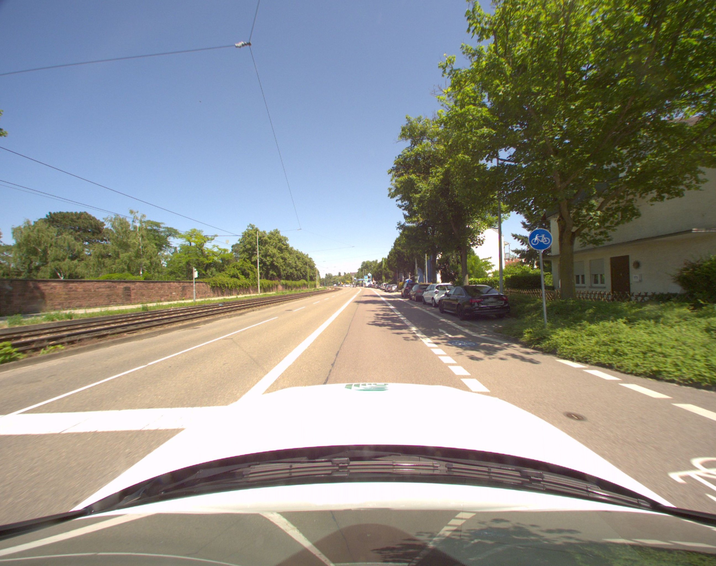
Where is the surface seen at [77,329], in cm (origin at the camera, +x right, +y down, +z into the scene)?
(-1183, 196, 1109)

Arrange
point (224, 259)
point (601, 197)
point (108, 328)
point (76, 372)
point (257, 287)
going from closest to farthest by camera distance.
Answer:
point (76, 372) → point (601, 197) → point (108, 328) → point (257, 287) → point (224, 259)

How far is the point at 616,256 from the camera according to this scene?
15.2 meters

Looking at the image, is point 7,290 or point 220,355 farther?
point 7,290

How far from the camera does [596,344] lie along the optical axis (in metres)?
5.54

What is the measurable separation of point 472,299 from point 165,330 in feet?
38.9

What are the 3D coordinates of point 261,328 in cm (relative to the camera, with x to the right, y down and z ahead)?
(-384, 176, 1013)

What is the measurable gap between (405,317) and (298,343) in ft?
22.5

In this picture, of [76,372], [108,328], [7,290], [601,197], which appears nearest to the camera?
[76,372]

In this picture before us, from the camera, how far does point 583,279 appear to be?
18.3 metres

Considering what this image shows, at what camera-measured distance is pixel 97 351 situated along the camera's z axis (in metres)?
7.39

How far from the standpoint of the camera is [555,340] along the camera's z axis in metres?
6.12

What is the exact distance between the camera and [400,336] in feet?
26.3

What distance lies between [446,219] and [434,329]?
32.2 ft

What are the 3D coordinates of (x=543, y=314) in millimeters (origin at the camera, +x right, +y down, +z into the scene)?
(5946, 1069, 8813)

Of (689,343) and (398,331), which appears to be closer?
(689,343)

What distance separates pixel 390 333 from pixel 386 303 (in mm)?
12774

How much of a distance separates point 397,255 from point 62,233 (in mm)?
62312

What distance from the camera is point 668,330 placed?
5.14 m

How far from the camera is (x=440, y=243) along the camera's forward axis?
19643mm

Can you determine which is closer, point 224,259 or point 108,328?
point 108,328

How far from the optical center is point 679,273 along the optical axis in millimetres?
8861

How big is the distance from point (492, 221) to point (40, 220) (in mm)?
63763
